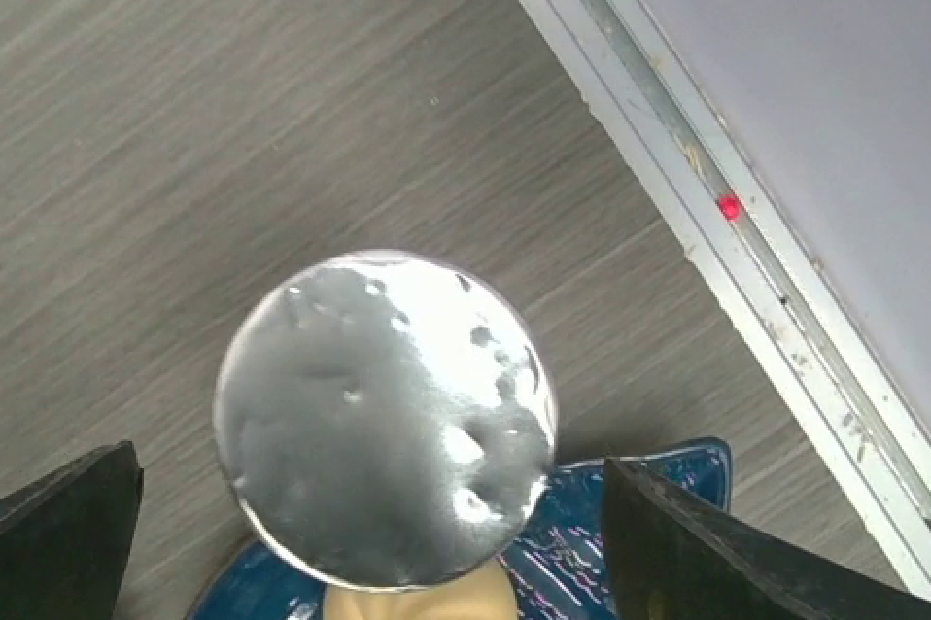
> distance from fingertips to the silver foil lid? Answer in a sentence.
That's about 2.1 cm.
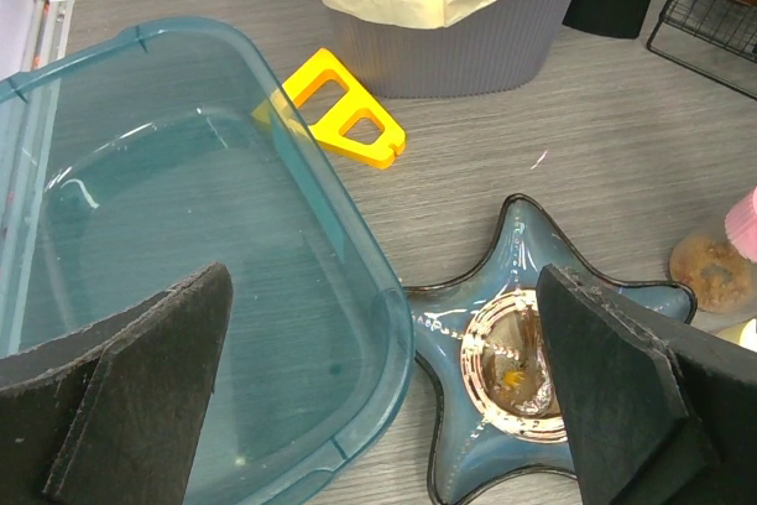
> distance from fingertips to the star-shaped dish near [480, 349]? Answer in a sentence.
That's about 25.1 cm.
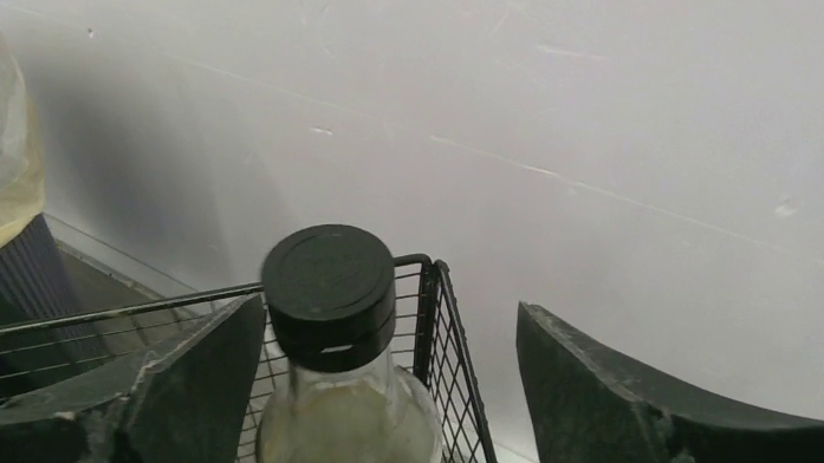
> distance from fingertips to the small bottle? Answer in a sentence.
That's about 4.2 cm.
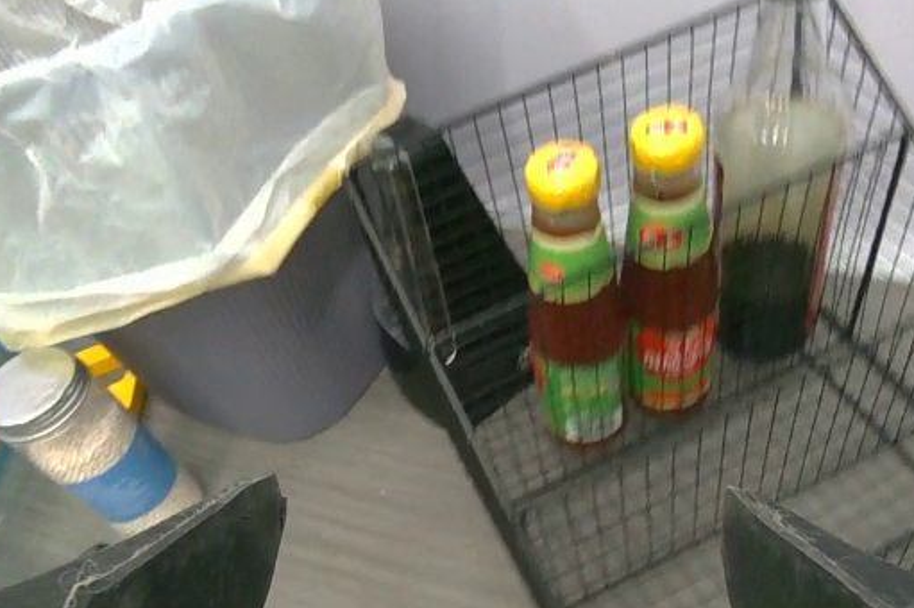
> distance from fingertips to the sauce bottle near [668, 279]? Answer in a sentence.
That's about 26.4 cm.
